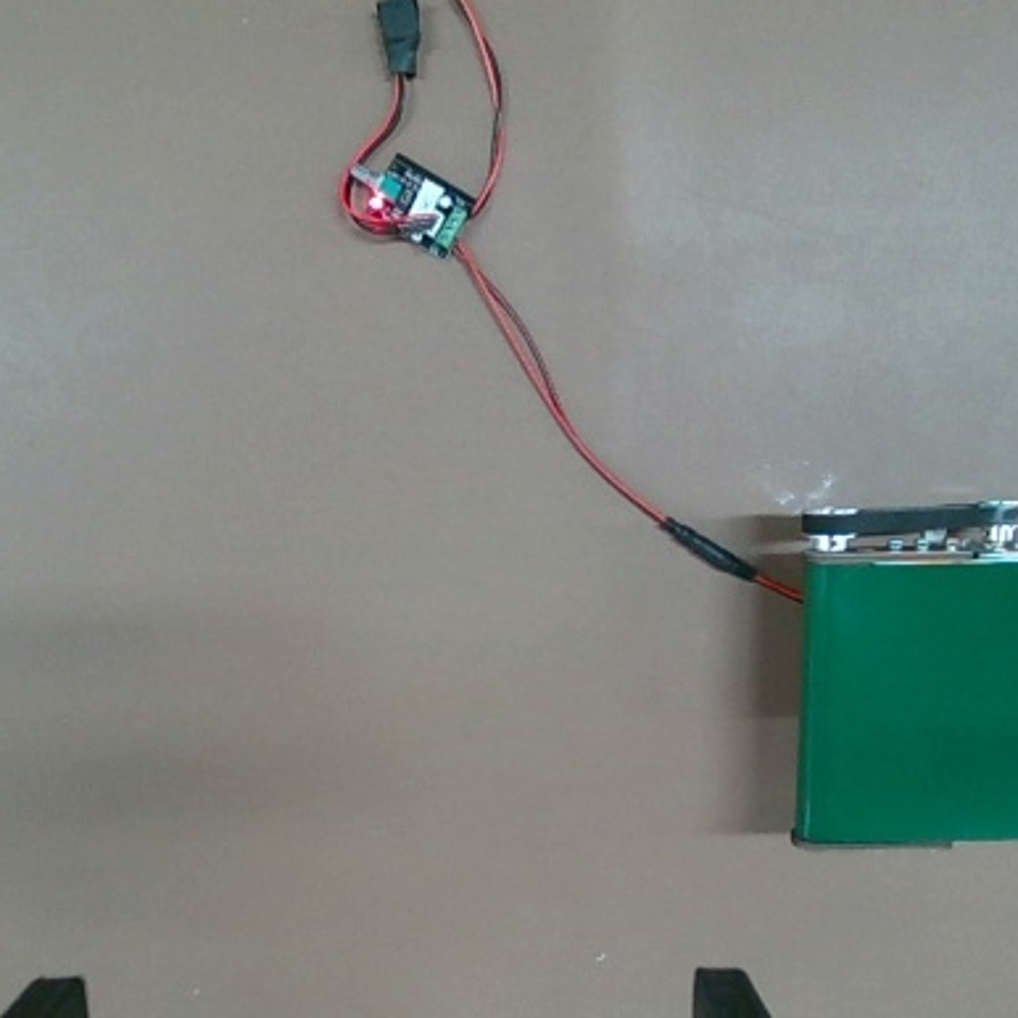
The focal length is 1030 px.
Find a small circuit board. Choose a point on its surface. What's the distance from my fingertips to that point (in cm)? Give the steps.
Where the fingertips would meet: pixel (397, 996), depth ≈ 16.4 cm
Small circuit board: pixel (410, 188), depth ≈ 53.5 cm
Forward = object depth - fingertip depth = 53.5 - 16.4 = 37.1 cm
Right of the fingertips ≈ -1.7 cm
Down from the fingertips ≈ -28.4 cm
Total distance = √(forward² + right² + down²) = √(37.1² + (-1.7)² + (-28.4)²) = 46.8 cm
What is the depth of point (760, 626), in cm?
58.7
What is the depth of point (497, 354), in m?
0.56
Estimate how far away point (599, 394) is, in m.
0.56
